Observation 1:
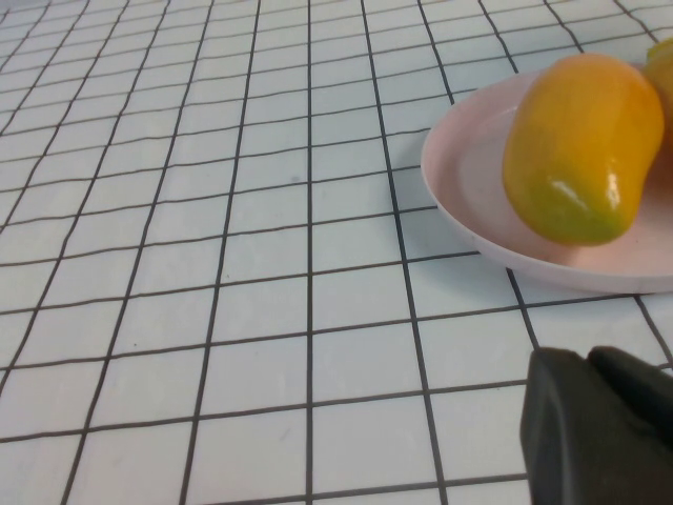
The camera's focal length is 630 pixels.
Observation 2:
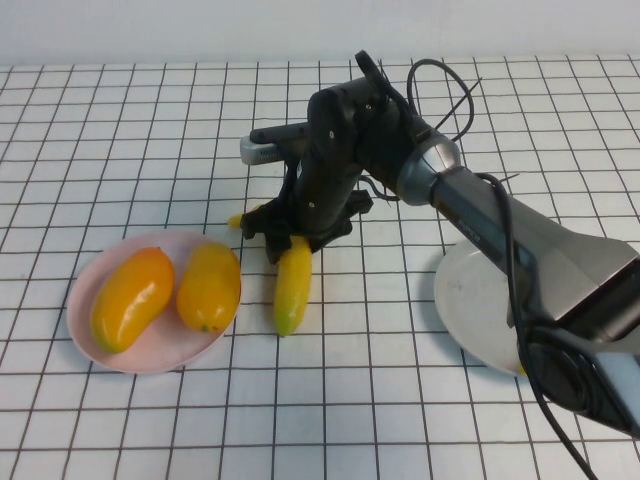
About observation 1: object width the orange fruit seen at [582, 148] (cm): 6.1
